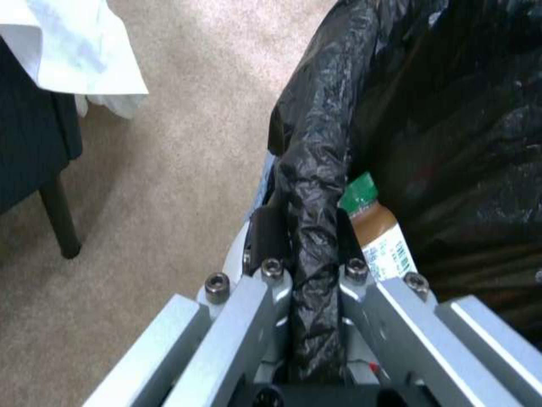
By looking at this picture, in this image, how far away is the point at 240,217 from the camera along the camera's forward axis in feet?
1.883

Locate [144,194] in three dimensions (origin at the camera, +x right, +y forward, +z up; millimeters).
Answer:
(-237, 518, 12)

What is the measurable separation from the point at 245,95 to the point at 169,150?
0.791 ft

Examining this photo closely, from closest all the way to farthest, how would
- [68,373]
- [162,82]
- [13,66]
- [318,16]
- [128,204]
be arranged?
[13,66] < [68,373] < [128,204] < [162,82] < [318,16]

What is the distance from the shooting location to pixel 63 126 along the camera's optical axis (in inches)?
10.63

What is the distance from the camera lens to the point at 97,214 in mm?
473

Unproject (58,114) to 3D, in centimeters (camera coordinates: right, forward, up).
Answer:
(-20.0, 25.9, 6.2)

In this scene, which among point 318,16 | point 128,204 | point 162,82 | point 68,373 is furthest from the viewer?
point 318,16

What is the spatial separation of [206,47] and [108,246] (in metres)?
0.466

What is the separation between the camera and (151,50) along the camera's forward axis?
2.140ft

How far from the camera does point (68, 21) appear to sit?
211 mm

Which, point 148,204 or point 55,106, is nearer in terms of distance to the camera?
point 55,106

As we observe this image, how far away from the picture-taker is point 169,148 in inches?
22.53

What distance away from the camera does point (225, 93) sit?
2.274 ft

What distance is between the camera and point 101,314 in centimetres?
42.1

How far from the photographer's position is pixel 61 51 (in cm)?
20.7

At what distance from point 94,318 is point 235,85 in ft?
1.651

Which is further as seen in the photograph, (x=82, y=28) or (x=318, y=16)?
(x=318, y=16)

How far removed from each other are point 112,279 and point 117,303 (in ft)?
0.102

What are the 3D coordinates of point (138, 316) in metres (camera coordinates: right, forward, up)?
(-0.211, 0.439, -0.137)

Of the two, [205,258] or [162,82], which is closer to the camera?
[205,258]

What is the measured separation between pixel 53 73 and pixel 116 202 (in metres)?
0.321

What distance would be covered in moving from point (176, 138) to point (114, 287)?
257 millimetres
